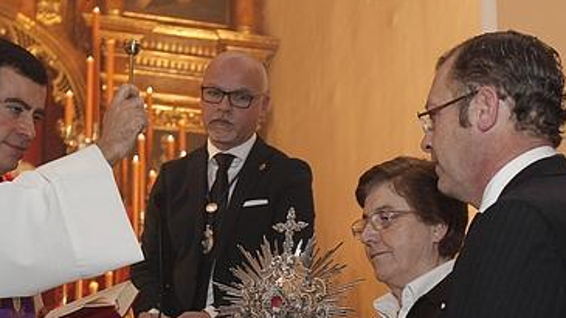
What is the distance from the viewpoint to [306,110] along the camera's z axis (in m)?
8.59

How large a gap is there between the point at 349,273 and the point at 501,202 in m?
5.47

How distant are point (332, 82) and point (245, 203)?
3920 millimetres

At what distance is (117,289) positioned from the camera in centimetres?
306

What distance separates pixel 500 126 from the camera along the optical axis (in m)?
2.34

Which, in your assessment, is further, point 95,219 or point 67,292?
point 67,292

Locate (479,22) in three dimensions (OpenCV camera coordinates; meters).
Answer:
(1.01, -0.70, 6.04)

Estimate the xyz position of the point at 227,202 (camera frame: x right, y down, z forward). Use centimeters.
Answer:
(-21, 16, 444)

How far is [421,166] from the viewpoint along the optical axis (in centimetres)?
359

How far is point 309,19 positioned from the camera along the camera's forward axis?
8.70m

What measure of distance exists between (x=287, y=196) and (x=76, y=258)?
4.92ft

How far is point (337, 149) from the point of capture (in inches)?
316

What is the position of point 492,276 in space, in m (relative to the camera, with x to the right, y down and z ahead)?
(0.36, 0.20, 2.04)

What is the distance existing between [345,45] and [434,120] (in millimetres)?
5704

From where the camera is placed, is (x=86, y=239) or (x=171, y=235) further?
(x=171, y=235)

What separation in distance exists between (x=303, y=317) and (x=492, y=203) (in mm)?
791

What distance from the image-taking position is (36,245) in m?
3.00

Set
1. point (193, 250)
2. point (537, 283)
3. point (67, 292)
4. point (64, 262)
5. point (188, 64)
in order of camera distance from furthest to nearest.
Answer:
point (188, 64) → point (67, 292) → point (193, 250) → point (64, 262) → point (537, 283)

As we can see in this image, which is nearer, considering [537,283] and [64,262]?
[537,283]

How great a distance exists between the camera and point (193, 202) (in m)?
4.50

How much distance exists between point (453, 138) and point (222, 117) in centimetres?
216

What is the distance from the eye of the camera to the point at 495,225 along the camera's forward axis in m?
2.08

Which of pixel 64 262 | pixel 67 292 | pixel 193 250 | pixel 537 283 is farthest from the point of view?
pixel 67 292
